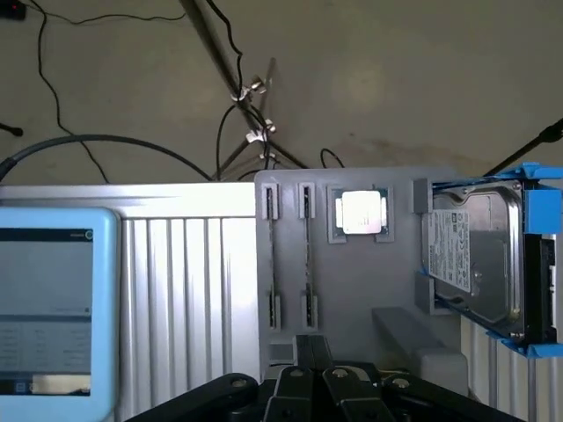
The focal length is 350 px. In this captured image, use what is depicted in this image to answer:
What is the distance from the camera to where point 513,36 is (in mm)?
1217

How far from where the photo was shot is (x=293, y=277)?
35.4 centimetres

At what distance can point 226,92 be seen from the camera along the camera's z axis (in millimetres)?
1241

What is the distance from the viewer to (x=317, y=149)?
122.6cm

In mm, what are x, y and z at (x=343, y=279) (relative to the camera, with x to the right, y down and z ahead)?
(64, 65, 354)

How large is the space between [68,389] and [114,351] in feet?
0.184

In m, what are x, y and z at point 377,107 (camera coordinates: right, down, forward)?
(0.345, -0.382, 1.226)

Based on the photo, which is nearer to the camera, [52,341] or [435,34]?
[52,341]

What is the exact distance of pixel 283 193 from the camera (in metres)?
0.354

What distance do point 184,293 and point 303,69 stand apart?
107.1cm

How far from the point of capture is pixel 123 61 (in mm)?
1252

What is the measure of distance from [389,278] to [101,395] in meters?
0.307

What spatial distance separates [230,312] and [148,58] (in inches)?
46.82

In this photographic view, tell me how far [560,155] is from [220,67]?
133.5 cm

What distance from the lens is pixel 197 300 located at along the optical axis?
1.212ft

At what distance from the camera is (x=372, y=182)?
1.150 feet

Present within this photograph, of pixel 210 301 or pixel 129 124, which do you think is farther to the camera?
pixel 129 124

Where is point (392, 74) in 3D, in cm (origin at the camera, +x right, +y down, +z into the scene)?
(39.9, -50.3, 122.7)

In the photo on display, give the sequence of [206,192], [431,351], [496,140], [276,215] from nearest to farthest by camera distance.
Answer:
[431,351]
[276,215]
[206,192]
[496,140]

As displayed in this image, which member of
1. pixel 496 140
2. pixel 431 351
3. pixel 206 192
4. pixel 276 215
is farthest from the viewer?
pixel 496 140

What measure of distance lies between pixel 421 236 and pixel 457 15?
1.243m

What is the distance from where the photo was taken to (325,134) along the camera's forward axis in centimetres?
122.7

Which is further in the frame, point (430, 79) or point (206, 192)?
point (430, 79)
